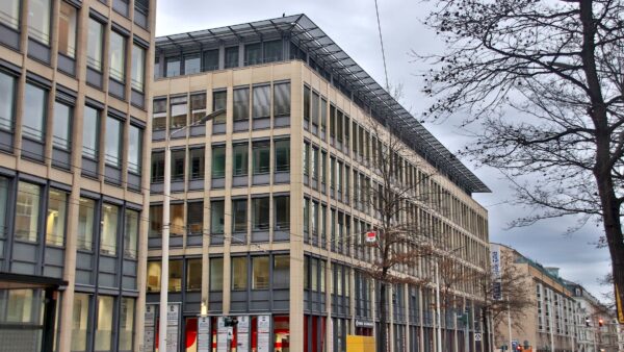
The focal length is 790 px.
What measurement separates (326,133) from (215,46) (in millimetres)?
10129

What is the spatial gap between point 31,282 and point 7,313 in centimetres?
246

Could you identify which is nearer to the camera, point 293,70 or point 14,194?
point 14,194

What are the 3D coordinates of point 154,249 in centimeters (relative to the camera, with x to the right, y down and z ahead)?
(-1075, 500, 5419)

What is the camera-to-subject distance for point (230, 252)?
5238 cm

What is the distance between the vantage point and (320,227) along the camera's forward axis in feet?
181

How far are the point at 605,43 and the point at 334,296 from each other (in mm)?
46295

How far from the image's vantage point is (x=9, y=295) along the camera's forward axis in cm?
2725

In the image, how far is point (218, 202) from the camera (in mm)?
53781

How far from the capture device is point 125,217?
33.9 metres

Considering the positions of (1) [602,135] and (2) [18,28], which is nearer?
(1) [602,135]

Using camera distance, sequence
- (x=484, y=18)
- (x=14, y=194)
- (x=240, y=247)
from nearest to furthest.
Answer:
(x=484, y=18) < (x=14, y=194) < (x=240, y=247)

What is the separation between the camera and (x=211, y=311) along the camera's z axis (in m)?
52.3

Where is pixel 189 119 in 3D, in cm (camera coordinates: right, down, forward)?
(-848, -393, 5512)

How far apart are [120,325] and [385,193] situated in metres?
15.6

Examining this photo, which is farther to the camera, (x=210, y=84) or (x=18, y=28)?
(x=210, y=84)

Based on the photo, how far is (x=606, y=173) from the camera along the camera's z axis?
1183 cm

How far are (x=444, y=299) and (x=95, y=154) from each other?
36.5 meters

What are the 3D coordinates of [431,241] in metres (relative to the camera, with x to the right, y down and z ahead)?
(10.79, 5.89, 72.00)

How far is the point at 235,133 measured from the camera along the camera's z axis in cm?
5384

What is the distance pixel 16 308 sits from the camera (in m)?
27.5

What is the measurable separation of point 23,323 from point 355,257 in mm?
36302

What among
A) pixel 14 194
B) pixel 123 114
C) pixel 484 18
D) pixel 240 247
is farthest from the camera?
pixel 240 247
